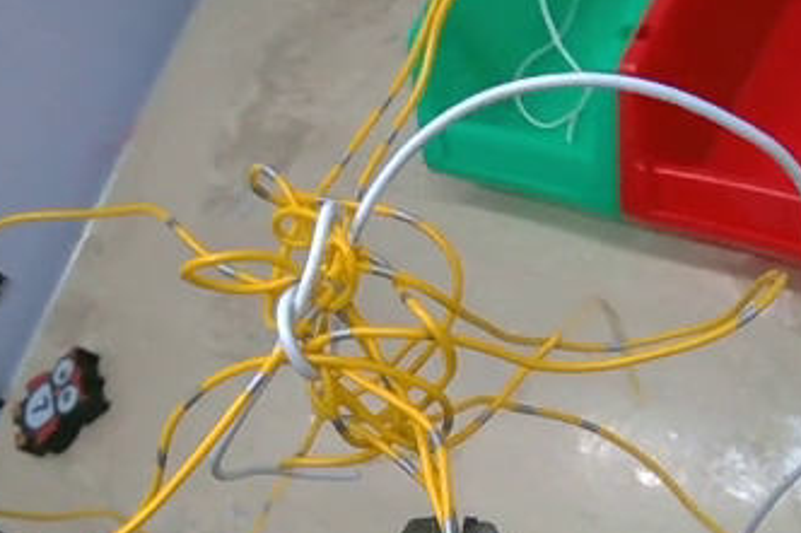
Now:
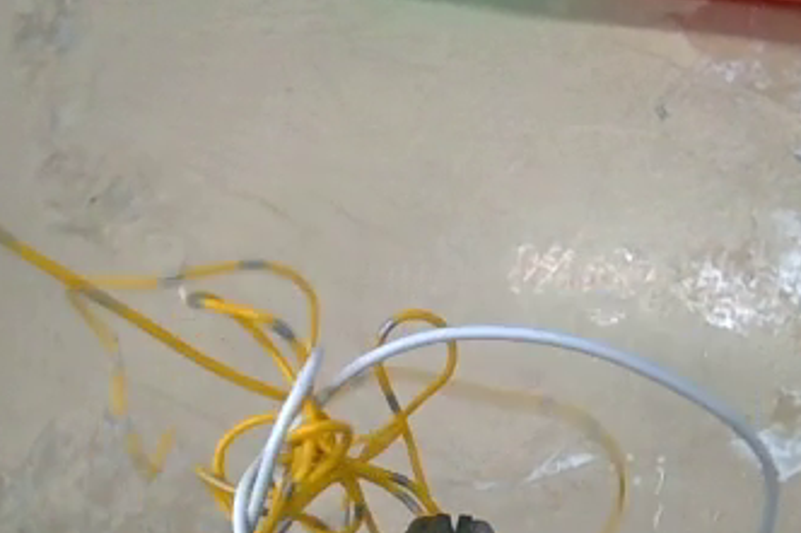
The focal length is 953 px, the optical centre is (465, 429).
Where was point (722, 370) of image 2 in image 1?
[736, 530]
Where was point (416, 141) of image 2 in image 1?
[518, 327]
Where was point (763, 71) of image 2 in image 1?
[789, 312]
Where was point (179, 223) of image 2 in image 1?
hidden
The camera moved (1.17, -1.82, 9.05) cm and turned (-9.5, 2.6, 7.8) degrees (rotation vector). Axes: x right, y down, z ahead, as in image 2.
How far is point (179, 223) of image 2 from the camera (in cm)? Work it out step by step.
In image 1: hidden, so can't triangulate
Depth by eye ~ 41.4 cm
